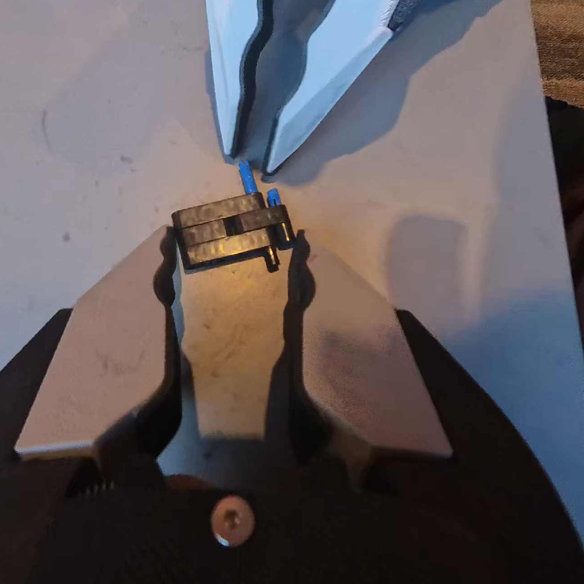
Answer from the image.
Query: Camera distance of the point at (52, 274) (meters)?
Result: 0.135 m
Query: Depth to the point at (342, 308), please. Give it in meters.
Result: 0.096 m
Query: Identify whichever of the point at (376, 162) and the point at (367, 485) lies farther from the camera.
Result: The point at (376, 162)
